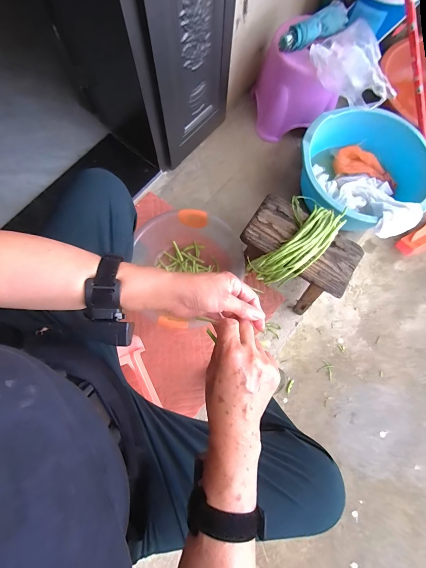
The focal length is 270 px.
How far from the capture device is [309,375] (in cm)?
82.0

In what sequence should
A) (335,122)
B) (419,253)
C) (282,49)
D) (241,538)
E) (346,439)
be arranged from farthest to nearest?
(419,253), (346,439), (335,122), (282,49), (241,538)

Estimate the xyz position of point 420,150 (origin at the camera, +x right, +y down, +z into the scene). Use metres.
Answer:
(0.522, -0.336, 0.674)

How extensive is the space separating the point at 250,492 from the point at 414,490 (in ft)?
2.619

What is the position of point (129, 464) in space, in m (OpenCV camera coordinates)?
(-0.095, 0.205, 0.303)

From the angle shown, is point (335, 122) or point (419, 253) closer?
point (335, 122)

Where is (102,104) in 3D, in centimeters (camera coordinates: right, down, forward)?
(-30.0, -48.6, 72.7)

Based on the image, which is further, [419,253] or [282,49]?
[419,253]

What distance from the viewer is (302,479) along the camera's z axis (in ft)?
1.190

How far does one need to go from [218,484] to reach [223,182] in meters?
0.767

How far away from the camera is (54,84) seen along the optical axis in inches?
27.73

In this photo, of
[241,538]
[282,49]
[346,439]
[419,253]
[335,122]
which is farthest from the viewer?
[419,253]

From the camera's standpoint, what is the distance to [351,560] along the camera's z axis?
0.704m

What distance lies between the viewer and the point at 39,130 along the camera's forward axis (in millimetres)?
756

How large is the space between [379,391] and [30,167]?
1.196 meters

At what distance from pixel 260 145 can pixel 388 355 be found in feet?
2.463

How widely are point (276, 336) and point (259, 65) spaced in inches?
30.80

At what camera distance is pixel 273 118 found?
77.2 centimetres

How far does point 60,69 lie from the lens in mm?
670

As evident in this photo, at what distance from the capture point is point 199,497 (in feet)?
0.839

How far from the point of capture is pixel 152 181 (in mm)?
793

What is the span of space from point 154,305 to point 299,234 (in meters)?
0.417
